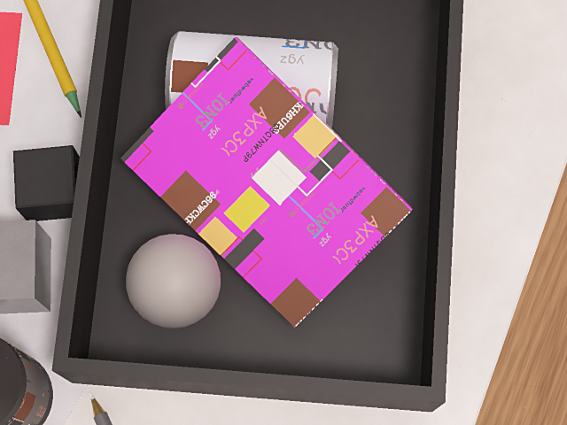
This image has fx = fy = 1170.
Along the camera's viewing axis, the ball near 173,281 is seventy-nine centimetres out.
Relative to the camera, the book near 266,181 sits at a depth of eighty-two centimetres.
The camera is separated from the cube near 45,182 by eighty-four centimetres.
